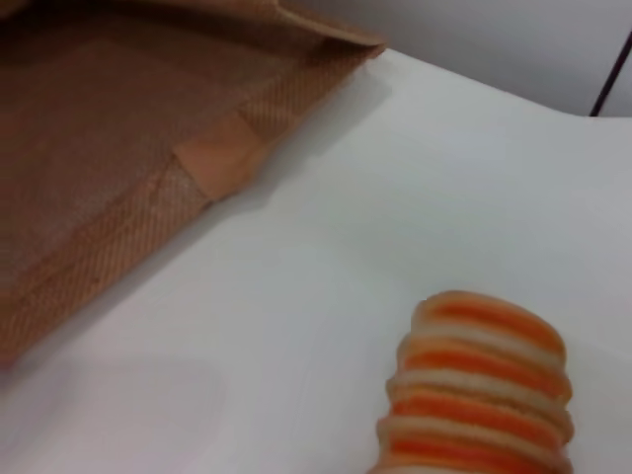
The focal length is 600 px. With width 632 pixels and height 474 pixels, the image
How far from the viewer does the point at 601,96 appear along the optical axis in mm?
324

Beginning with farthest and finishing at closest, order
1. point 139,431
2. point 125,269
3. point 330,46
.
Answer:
point 330,46, point 125,269, point 139,431

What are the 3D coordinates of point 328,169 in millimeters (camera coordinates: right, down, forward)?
(3, -34, 291)

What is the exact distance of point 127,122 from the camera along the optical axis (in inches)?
11.93

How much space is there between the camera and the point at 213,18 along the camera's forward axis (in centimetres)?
34.2

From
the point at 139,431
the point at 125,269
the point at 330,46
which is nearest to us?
the point at 139,431

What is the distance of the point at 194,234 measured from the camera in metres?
0.270

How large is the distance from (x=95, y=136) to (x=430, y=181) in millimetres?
166

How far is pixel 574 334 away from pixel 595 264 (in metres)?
0.037

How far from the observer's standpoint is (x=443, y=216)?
27.4cm

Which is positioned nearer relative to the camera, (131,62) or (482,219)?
(482,219)

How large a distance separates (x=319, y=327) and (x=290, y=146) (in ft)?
0.332

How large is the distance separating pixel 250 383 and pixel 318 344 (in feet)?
0.101

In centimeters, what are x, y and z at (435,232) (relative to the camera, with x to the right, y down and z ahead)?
(5.1, -0.3, 26.9)

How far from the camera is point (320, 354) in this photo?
0.774ft

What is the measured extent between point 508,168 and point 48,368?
22.0 cm

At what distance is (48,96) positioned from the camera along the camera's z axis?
31.7 centimetres

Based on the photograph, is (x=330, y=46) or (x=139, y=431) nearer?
(x=139, y=431)

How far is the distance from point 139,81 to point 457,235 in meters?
0.186

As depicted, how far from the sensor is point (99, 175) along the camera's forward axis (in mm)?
284

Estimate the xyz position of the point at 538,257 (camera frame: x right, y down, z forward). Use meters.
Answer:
(0.093, 0.008, 0.260)

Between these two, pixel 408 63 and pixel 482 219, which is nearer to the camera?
pixel 482 219

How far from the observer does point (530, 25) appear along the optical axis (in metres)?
0.314
